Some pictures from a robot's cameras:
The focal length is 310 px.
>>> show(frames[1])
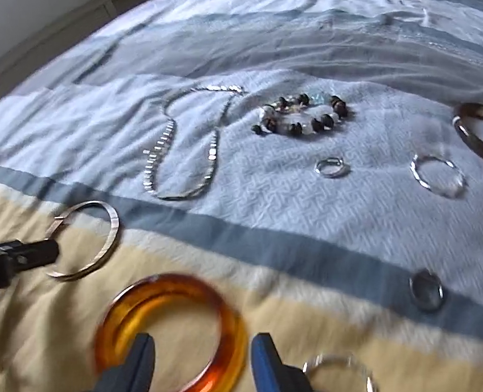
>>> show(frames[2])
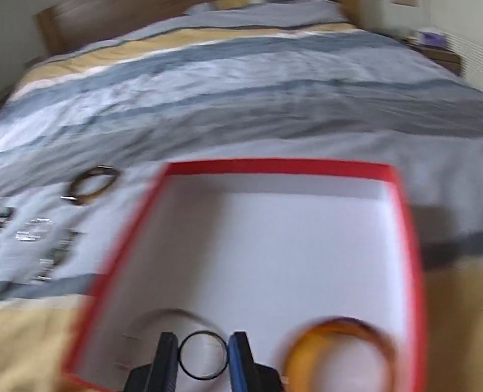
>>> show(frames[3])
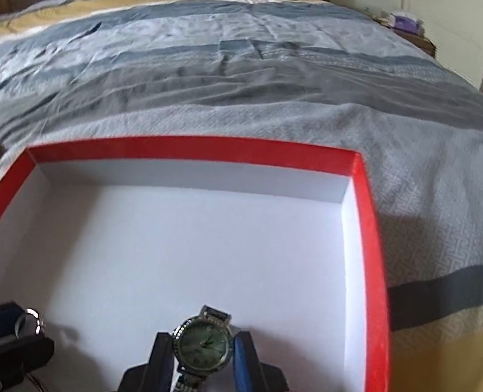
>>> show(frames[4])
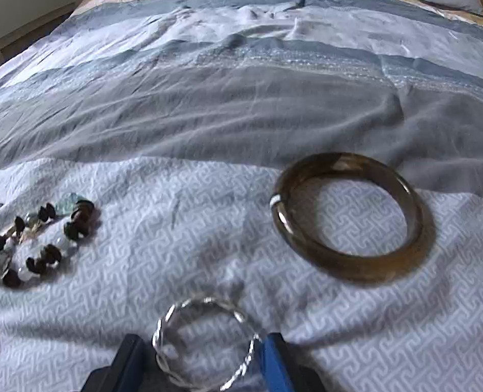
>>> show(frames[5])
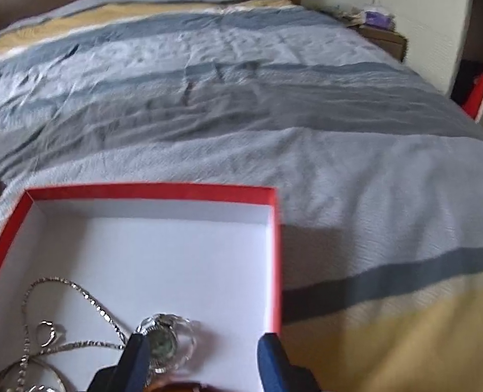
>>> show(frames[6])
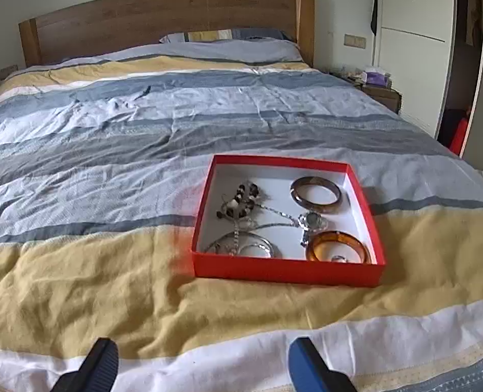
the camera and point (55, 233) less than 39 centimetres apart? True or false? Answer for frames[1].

True

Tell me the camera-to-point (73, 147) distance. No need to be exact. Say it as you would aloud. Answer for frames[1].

Thirty centimetres

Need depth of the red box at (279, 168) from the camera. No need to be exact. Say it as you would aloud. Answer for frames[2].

Twenty-six centimetres

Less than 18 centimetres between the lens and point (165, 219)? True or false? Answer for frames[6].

False

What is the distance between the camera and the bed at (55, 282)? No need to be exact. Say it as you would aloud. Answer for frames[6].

Twenty-eight centimetres

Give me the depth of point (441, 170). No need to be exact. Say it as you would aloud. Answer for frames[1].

Eighteen centimetres

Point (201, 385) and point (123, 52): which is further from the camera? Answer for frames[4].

Point (123, 52)

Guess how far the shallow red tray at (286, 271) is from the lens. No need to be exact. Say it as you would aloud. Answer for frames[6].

Thirty centimetres

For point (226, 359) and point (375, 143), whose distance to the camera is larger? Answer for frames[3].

Point (375, 143)

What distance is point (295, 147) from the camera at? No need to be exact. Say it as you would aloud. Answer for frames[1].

Twenty-two centimetres

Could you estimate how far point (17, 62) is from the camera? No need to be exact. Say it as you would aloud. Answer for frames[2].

One hundred sixty-three centimetres

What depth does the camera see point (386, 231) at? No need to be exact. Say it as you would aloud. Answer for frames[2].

Twenty-three centimetres

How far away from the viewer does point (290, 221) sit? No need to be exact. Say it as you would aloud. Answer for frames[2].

Twenty-six centimetres

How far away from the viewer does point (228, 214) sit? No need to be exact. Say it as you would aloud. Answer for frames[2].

Twenty-seven centimetres

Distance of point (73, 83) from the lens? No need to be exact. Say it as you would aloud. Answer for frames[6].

One hundred twenty-eight centimetres

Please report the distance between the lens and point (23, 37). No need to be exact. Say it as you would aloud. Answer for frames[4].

One hundred twenty-four centimetres

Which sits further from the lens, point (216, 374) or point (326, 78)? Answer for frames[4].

Point (326, 78)

